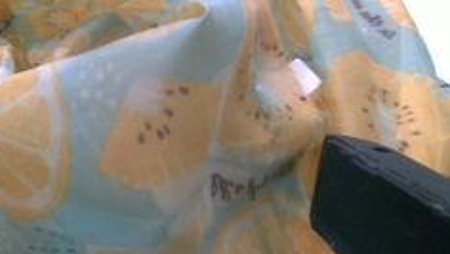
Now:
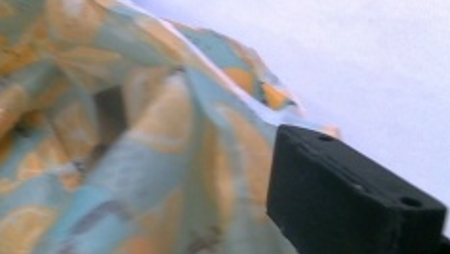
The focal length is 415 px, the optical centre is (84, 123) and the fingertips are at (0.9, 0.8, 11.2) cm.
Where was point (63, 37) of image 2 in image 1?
out of view
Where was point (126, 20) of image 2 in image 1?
out of view
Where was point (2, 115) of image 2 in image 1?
[69, 53]
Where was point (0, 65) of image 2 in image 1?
[60, 25]
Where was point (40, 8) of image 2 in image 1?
out of view
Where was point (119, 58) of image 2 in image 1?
out of view
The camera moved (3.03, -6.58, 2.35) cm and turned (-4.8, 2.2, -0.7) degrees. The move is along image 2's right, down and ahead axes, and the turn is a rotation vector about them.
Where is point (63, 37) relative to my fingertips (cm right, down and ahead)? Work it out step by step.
Match in image 1: out of view, so can't triangulate
Estimated depth: about 23.1 cm
Right of the camera = (x - centre x) * depth / focal length = (63 - 84) * 23.1 / 415 = -1.2 cm
Down from the camera = (y - centre y) * depth / focal length = (37 - 123) * 23.1 / 415 = -4.8 cm
Offset = (right, down, depth) - fingertips = (-1.2, -4.8, 23.1) - (0.9, 0.8, 11.2) = (-2.1, -5.6, 11.9) cm
If I closed now, would that point be between the fingertips? no
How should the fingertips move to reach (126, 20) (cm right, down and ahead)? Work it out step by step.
Match in image 1: out of view, so can't triangulate
Estimated depth: about 19.5 cm
Right of the camera = (x - centre x) * depth / focal length = (126 - 84) * 19.5 / 415 = 2.0 cm
Down from the camera = (y - centre y) * depth / focal length = (20 - 123) * 19.5 / 415 = -4.8 cm
Offset = (right, down, depth) - fingertips = (2.0, -4.8, 19.5) - (0.9, 0.8, 11.2) = (1.1, -5.6, 8.3) cm
If I closed now, would that point be between the fingertips? no
